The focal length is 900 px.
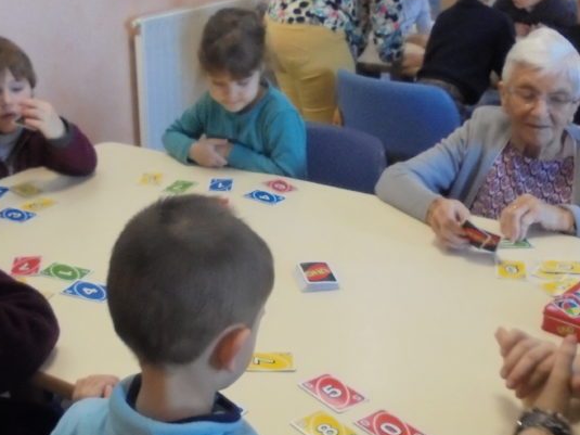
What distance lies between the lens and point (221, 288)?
0.96 meters

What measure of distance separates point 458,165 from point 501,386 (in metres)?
0.94

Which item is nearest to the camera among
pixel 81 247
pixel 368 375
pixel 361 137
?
pixel 368 375

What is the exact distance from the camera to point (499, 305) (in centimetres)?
160

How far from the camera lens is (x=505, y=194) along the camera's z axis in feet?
7.13

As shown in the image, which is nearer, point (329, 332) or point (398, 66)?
point (329, 332)

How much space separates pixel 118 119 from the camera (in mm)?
3771

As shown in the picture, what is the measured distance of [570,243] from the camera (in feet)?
6.11

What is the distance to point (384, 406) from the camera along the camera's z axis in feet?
4.29

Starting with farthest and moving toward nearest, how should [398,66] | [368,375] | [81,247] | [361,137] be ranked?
[398,66], [361,137], [81,247], [368,375]

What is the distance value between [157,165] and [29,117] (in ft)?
1.21

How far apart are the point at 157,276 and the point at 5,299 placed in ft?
1.83

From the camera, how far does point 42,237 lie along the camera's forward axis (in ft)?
6.22

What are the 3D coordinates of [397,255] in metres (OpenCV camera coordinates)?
(0.21, 0.08, 1.81)

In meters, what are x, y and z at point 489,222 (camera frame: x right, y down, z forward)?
(0.43, 0.01, 1.98)

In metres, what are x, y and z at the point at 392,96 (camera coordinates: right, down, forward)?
(0.34, -0.40, 3.03)

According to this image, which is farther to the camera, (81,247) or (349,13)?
(349,13)

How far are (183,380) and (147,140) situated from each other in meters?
2.99

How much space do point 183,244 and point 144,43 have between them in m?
2.91

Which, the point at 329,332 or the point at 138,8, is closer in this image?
the point at 329,332

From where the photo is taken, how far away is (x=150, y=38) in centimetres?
374

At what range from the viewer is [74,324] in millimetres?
1538

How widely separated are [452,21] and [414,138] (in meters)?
0.90
